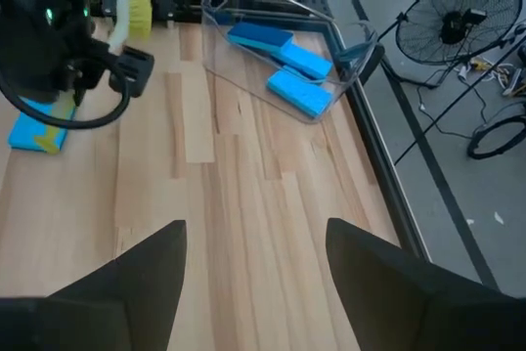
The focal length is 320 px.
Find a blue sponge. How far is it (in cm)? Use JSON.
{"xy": [306, 96], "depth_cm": 52.8}
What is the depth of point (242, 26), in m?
0.578
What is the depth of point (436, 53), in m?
1.819
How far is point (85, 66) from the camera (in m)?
0.315
